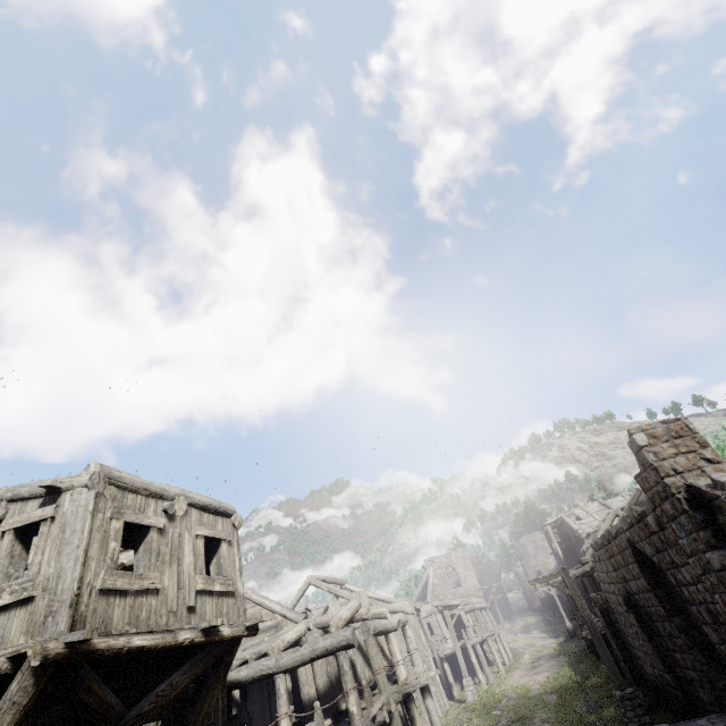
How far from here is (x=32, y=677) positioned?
5.25m

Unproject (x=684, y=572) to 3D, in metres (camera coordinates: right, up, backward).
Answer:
(8.21, -5.34, -9.27)

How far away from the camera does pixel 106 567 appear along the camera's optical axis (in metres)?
6.62

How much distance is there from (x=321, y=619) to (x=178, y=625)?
9143 mm

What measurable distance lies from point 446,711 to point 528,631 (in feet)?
112

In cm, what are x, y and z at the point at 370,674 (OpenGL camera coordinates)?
(33, -1414, -1648)

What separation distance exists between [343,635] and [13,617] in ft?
30.6

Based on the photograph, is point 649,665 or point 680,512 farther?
point 649,665

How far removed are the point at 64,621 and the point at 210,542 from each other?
4.22m

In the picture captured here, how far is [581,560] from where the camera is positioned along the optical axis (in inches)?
1048

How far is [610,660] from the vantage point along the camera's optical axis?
12086mm

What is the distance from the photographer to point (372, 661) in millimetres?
13242

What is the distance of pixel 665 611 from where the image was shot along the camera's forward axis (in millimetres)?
11289

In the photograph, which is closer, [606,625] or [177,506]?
[177,506]

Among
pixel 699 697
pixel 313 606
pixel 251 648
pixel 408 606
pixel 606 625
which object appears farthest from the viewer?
pixel 313 606

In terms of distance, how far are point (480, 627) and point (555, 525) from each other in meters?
21.2

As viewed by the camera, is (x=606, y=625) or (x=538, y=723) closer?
(x=538, y=723)

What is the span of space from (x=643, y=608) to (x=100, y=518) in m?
17.1

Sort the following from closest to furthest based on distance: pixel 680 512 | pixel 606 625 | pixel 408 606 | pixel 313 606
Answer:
pixel 680 512, pixel 606 625, pixel 408 606, pixel 313 606

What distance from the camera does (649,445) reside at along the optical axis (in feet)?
27.7

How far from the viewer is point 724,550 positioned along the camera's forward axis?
7133 mm

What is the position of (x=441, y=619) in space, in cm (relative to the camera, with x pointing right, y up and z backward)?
(662, -2157, -3047)

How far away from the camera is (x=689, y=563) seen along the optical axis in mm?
8898
